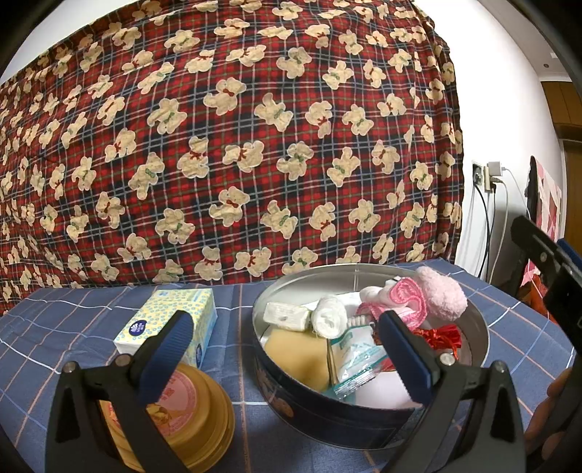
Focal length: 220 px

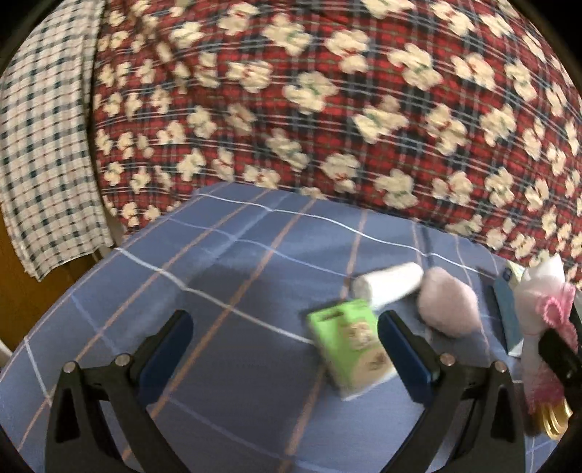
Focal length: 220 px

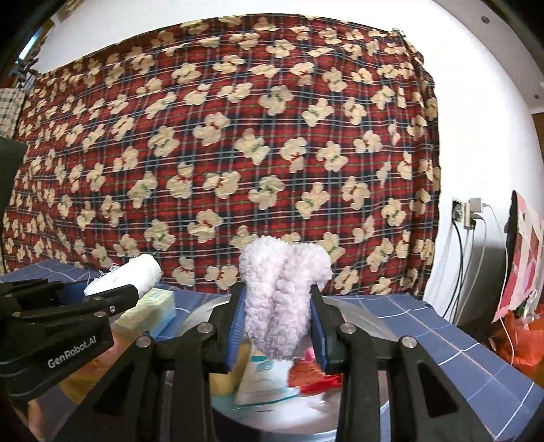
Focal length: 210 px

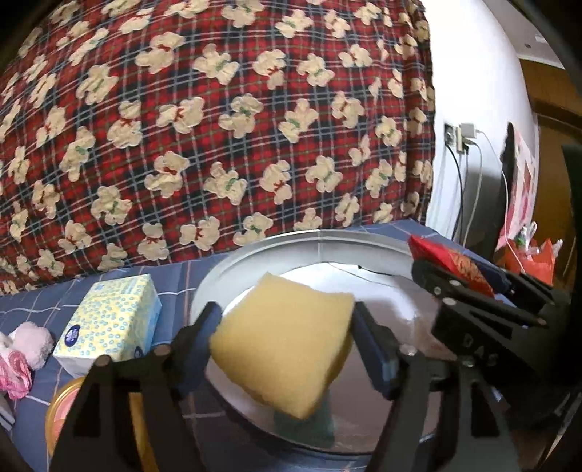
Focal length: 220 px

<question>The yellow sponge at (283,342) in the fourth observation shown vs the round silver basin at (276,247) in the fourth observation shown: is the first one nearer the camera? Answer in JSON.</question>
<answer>{"estimate": true}</answer>
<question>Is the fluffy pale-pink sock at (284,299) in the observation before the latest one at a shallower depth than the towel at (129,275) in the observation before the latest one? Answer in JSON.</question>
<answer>{"estimate": true}</answer>
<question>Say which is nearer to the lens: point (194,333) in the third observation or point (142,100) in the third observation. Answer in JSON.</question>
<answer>{"estimate": "point (194,333) in the third observation"}</answer>
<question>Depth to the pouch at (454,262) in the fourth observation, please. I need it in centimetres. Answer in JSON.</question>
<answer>{"estimate_cm": 11.6}</answer>
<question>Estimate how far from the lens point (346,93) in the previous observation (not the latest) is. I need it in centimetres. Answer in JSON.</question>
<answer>{"estimate_cm": 42.5}</answer>
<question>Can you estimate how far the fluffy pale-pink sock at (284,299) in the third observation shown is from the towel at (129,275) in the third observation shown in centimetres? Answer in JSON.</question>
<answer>{"estimate_cm": 13.3}</answer>
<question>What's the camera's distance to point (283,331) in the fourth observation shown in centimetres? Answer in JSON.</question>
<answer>{"estimate_cm": 10.0}</answer>
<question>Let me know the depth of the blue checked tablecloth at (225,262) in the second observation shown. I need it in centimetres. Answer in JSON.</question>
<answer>{"estimate_cm": 23.4}</answer>
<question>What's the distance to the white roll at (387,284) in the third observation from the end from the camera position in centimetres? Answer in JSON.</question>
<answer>{"estimate_cm": 18.5}</answer>
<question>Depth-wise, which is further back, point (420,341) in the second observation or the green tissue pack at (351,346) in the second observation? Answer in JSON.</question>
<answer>{"estimate": "green tissue pack at (351,346) in the second observation"}</answer>
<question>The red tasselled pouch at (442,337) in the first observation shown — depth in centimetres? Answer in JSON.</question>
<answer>{"estimate_cm": 17.0}</answer>
